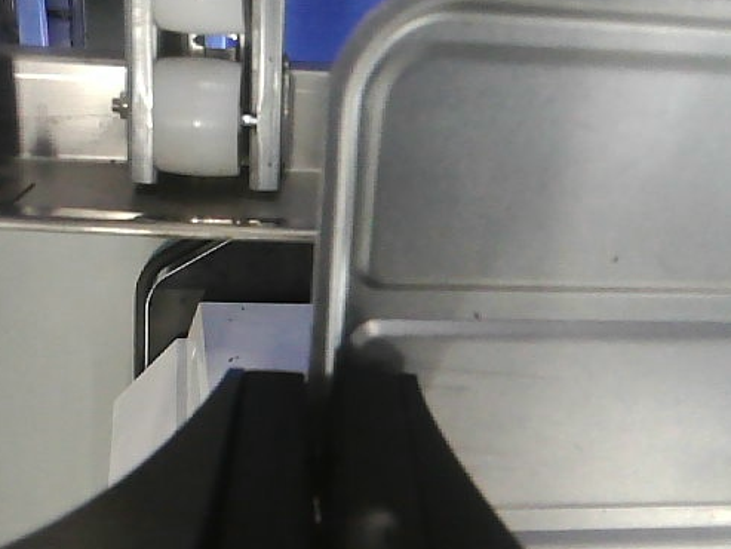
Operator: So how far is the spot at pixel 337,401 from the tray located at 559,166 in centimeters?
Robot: Estimated: 5.5 cm.
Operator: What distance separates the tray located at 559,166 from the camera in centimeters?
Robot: 12.6 cm from the camera.
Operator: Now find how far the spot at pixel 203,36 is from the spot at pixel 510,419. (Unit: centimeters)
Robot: It's about 12.3 cm.
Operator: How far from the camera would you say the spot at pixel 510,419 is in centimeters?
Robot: It's 14.9 cm away.
